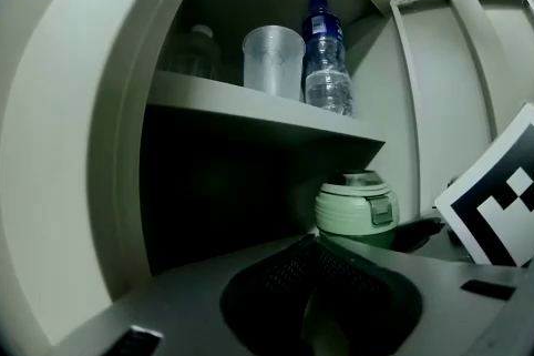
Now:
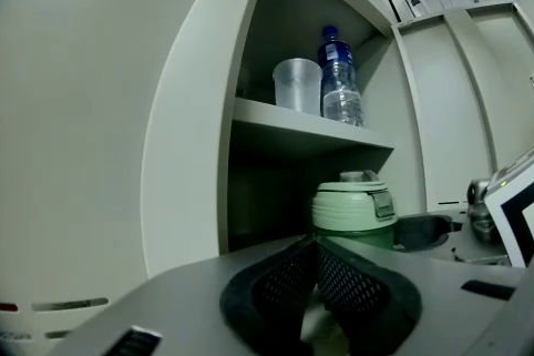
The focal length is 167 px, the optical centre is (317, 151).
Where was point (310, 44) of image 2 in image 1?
[294, 16]
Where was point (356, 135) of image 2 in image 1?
[341, 126]
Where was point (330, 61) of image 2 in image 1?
[316, 35]
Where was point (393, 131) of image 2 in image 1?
[386, 123]
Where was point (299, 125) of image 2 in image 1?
[269, 113]
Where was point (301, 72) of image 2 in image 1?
[278, 44]
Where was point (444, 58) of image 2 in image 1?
[449, 44]
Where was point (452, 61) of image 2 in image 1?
[458, 49]
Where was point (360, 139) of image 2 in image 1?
[346, 131]
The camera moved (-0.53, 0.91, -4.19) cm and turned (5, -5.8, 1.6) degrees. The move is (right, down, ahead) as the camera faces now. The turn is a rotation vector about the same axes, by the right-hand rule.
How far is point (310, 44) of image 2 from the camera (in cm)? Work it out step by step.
In image 1: (294, 16)
Lens distortion: too large to triangulate
Depth by eye ≈ 34.3 cm
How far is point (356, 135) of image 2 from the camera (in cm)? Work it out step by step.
In image 1: (341, 126)
Lens distortion: small
Without the rotation = (341, 126) rotated by (-5, 5.8, -1.6) degrees = (358, 140)
Shift in y = 140 − 135 = 5 px, too small to triangulate
Depth by eye ≈ 21.2 cm
